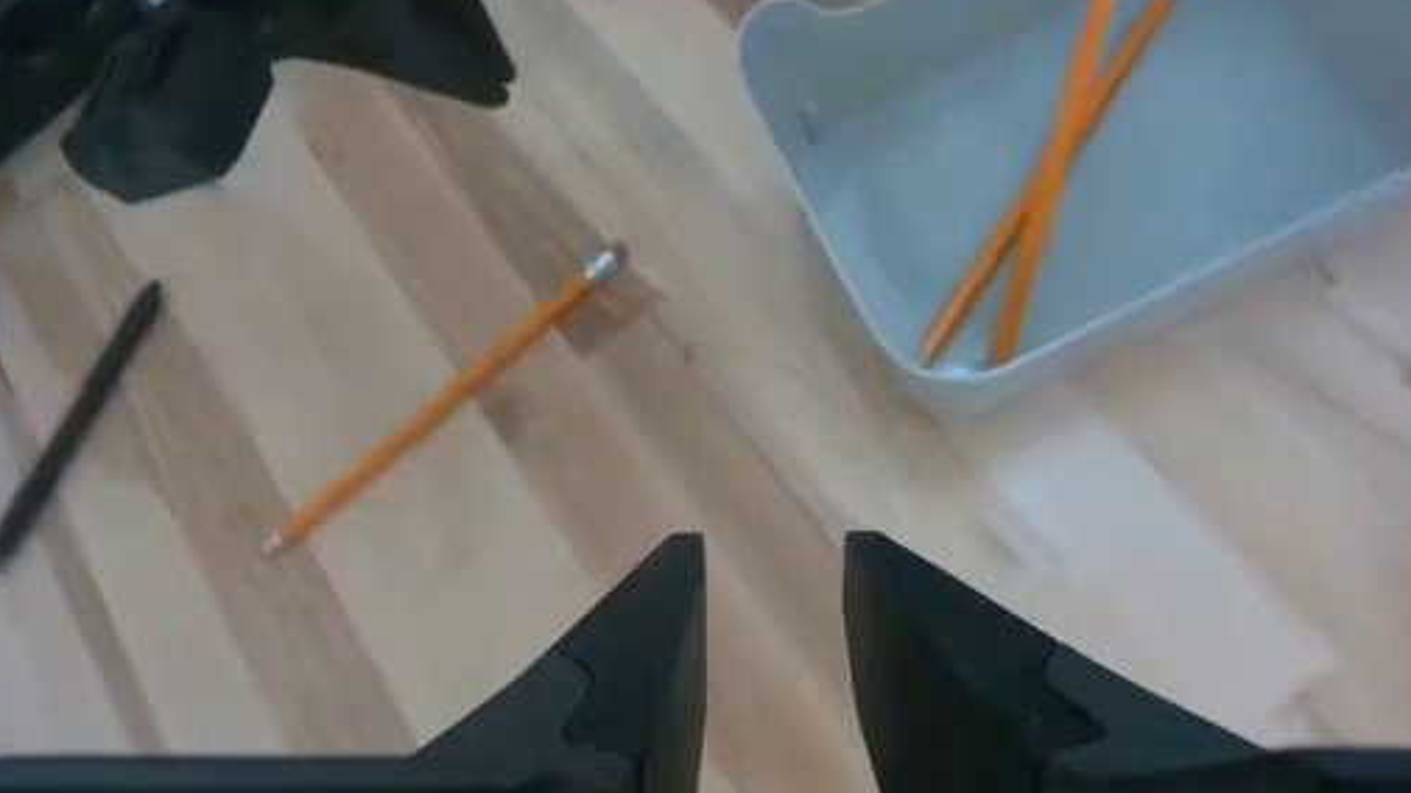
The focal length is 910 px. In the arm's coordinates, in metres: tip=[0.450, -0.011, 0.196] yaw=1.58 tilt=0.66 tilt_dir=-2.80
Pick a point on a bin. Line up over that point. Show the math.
Bin: pixel (1174, 157)
Where the gripper would land: (872, 619)
Gap right in the picture ≈ 0.111 m
Gap up in the picture ≈ 0.157 m
Picture right, in the arm's axes = (cos(yaw), sin(yaw)) = (cos(1.58), sin(1.58)) = (-0.009, 1.000)
Picture up, in the arm's axes = (-sin(yaw), cos(yaw)) = (-1.000, -0.009)
Move = gap right × picture right + gap up × picture up = 0.111 × (-0.009, 1.000) + 0.157 × (-1.000, -0.009) = (-0.158, 0.110) m
Goal = tip + move = (0.450, -0.011) + (-0.158, 0.110) = (0.292, 0.099) m
Length of the move = √((-0.158)² + 0.110²) = 0.193 m
Lined up already (within 0.02 m)? 0.193 ≥ 0.02, so no
